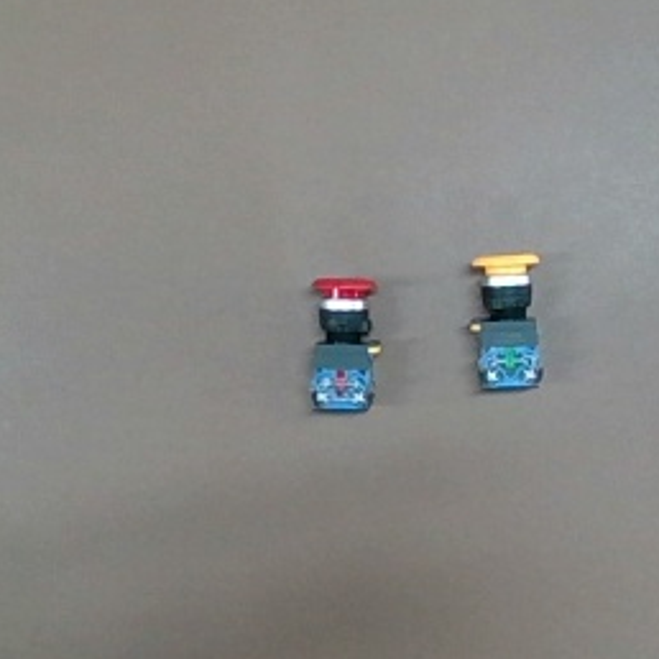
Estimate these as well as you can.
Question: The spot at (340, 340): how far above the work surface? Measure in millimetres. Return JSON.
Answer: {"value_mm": 17}

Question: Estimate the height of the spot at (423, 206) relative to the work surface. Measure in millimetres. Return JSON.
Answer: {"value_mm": 0}

